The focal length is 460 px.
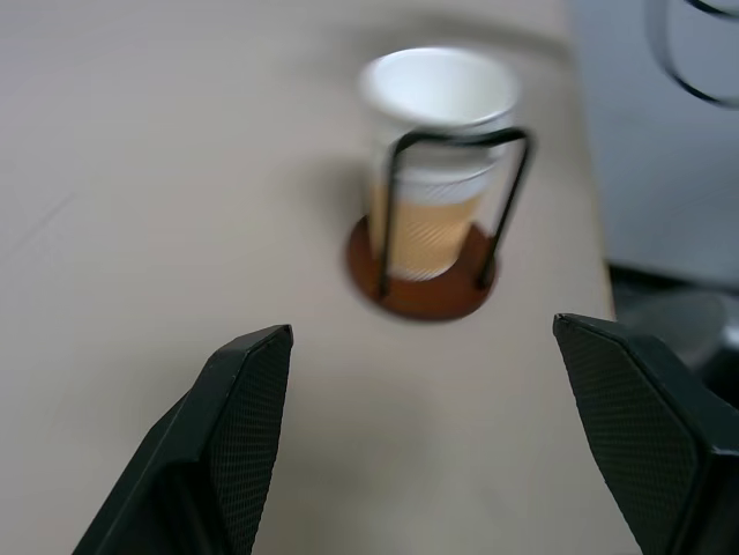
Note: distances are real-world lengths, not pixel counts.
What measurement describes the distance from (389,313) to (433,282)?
0.034m

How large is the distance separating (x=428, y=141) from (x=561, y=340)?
12.7 centimetres

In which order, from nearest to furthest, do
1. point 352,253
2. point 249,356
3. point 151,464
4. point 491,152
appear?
point 151,464
point 249,356
point 491,152
point 352,253

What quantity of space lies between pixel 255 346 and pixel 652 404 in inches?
2.59

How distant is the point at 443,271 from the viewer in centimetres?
28.4

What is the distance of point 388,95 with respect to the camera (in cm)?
22.1

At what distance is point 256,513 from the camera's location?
0.077 meters

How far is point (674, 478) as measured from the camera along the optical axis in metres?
0.064

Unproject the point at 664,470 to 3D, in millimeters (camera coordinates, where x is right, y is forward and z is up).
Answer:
(43, 66, -28)

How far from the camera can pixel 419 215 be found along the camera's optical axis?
9.29 inches

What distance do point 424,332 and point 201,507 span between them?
0.211 meters

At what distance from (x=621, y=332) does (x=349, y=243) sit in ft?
0.737

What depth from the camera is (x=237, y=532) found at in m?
0.068

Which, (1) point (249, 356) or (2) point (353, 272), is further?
(2) point (353, 272)

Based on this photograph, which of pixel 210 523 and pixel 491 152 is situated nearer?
pixel 210 523

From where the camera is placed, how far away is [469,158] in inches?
8.43

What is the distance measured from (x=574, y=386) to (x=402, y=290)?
18.1 cm

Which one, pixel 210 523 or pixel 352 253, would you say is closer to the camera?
pixel 210 523

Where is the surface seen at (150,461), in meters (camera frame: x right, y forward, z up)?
(-0.029, 0.060, -0.024)

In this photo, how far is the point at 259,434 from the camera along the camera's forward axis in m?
0.079

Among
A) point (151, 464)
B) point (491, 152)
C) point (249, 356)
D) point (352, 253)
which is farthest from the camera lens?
point (352, 253)

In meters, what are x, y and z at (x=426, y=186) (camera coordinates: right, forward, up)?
(0.028, 0.221, 0.045)

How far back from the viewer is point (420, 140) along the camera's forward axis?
20.4cm
